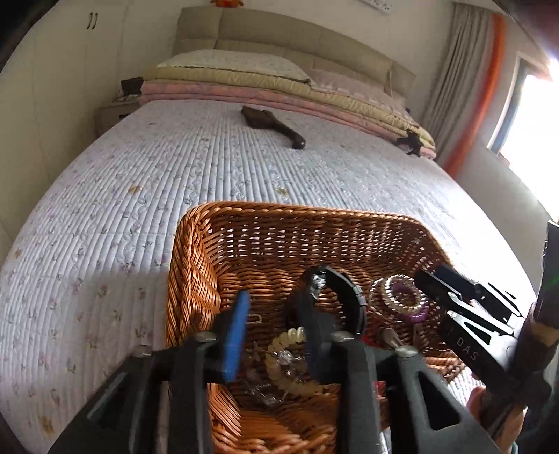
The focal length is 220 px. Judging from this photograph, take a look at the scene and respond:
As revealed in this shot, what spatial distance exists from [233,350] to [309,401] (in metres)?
0.095

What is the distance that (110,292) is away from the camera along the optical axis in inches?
6.02

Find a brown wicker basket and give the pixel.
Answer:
[196,265]

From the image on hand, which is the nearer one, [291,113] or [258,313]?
[258,313]

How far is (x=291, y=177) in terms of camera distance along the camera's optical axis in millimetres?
367

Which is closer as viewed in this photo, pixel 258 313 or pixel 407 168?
pixel 258 313

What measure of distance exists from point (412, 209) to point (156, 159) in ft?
1.755

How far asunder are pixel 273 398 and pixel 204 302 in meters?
0.083

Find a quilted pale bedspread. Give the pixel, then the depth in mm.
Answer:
(140, 175), 281 mm

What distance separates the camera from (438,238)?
366 millimetres

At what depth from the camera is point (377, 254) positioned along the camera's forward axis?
24.4 cm

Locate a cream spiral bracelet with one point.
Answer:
[277,365]

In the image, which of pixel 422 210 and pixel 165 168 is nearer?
pixel 165 168

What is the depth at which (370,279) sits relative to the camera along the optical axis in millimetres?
219

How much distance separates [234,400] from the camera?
11.8cm

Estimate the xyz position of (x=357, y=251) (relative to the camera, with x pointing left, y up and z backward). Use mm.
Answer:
(-93, -14, -230)

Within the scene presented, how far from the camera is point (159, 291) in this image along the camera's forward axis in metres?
0.171

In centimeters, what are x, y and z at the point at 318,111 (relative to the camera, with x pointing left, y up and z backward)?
(-20.0, 58.7, -85.9)

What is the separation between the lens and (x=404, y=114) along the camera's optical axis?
3.193 ft

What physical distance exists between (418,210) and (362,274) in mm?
337
